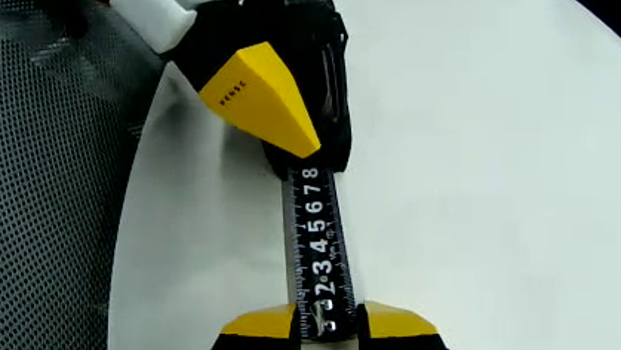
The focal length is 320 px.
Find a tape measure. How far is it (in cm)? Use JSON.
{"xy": [319, 276], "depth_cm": 12.2}
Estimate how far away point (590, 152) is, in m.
0.16
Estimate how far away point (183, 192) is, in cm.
16.6
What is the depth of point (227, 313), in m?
0.12
